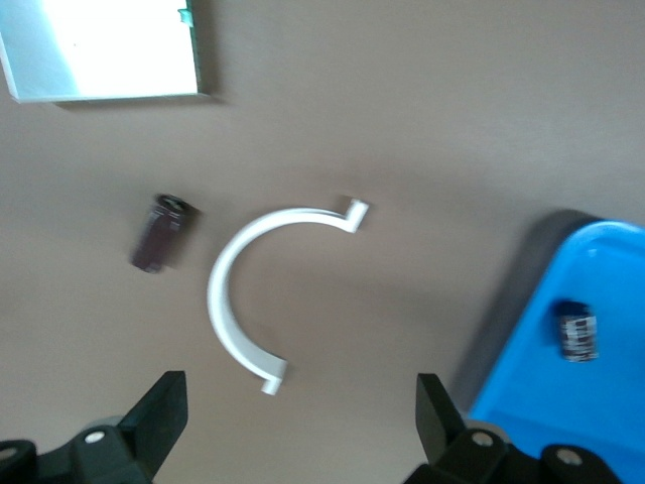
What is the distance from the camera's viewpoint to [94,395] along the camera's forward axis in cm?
39.5

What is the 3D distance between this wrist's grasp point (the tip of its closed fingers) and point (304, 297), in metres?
0.195

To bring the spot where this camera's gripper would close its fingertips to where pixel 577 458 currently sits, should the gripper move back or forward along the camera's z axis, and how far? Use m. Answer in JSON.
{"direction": "back", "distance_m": 0.071}

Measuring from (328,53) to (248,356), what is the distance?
26.3 cm

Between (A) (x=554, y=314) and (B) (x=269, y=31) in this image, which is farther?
(A) (x=554, y=314)

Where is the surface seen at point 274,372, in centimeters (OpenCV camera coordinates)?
(-4.7, 11.7, 36.1)

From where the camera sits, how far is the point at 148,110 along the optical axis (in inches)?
12.19

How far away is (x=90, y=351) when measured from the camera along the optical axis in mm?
379

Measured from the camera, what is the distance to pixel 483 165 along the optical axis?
0.320m

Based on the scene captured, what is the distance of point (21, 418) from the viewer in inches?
15.93

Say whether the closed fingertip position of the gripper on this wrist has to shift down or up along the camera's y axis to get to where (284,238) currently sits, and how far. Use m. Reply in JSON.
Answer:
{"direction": "up", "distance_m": 0.069}

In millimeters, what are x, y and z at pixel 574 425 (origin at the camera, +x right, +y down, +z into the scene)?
(256, 184, 398)

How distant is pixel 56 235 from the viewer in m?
0.343

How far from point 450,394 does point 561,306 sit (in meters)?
0.136

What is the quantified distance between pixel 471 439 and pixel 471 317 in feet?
0.907

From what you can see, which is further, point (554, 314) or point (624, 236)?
point (554, 314)

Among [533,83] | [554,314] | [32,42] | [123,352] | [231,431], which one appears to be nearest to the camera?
[32,42]

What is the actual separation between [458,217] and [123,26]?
286 mm

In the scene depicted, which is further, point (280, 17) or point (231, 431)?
point (231, 431)

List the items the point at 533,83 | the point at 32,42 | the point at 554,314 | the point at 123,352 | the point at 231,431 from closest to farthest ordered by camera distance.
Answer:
1. the point at 32,42
2. the point at 533,83
3. the point at 554,314
4. the point at 123,352
5. the point at 231,431

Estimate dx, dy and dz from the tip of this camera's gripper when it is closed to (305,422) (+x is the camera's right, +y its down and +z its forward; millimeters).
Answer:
(-10, 121, 239)

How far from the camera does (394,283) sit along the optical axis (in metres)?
0.353

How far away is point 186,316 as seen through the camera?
0.366m

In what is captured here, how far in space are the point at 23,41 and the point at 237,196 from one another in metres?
0.174

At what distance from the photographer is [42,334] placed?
37.4 cm

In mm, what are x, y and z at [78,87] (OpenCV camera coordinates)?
(-172, -111, 269)

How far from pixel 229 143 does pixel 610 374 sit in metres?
0.419
